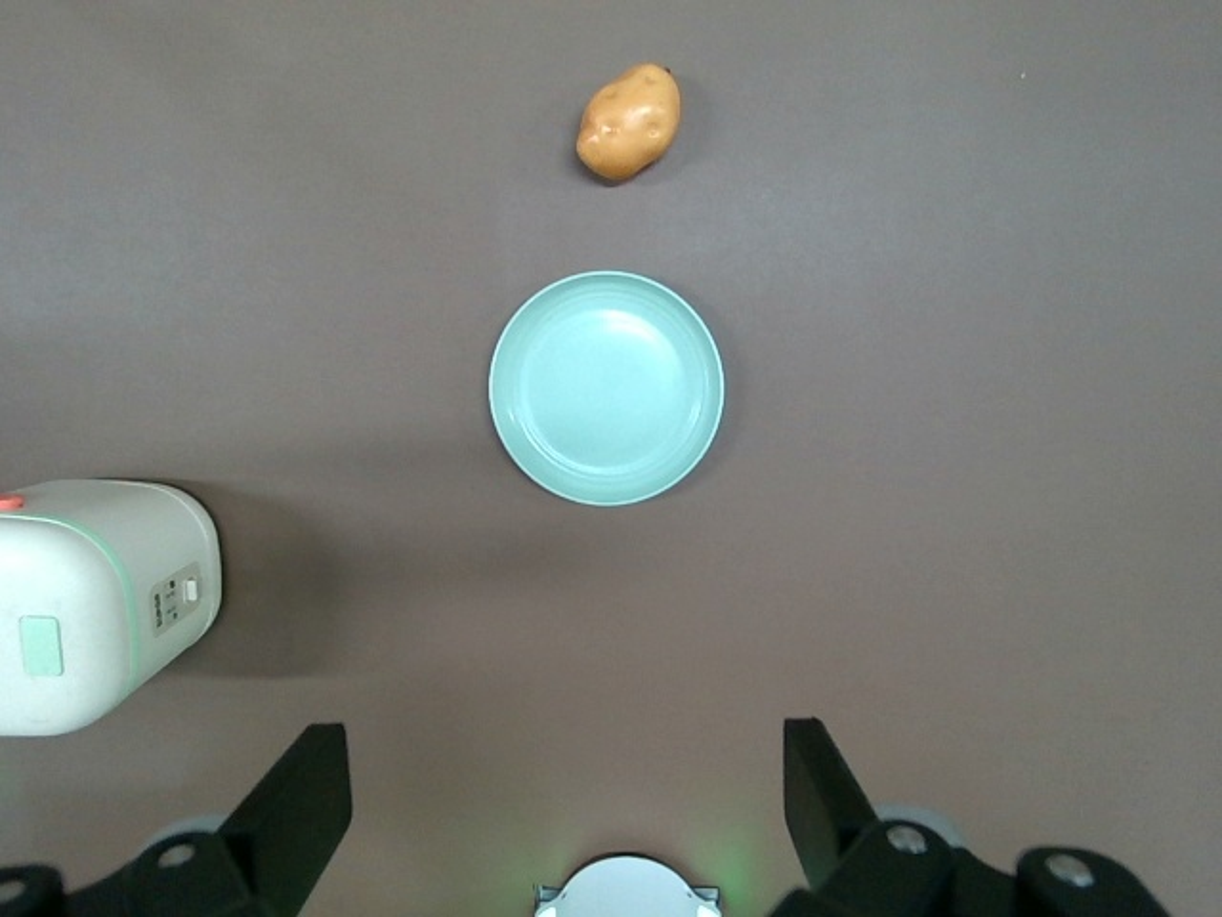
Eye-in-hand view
Query: Output the position of the small pale green button relative to the camera: x, y, z in mm, axes x right, y up, z backward.
Result: [-398, -118, -502]
